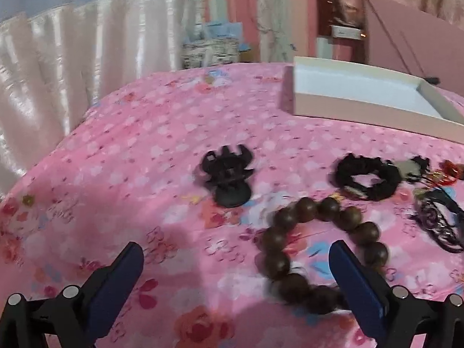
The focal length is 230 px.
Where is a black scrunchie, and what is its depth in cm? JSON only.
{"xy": [350, 166], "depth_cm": 19.9}
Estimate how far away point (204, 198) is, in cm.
19.8
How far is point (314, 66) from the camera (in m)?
0.424
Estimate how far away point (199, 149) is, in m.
0.253
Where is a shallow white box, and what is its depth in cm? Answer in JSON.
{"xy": [329, 88], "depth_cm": 37.0}
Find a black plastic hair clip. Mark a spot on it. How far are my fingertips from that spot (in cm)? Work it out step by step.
Where the fingertips would meet: at (234, 240), depth ≈ 13.1 cm
Black plastic hair clip: at (227, 172), depth ≈ 18.6 cm
Forward = object depth - fingertip depth = 18.6 - 13.1 = 5.5 cm
Right of the fingertips ≈ -0.5 cm
Down from the fingertips ≈ -4.1 cm
Straight-line distance = sqrt(forward^2 + right^2 + down^2) = sqrt(5.5^2 + (-0.5)^2 + (-4.1)^2) = 6.9 cm
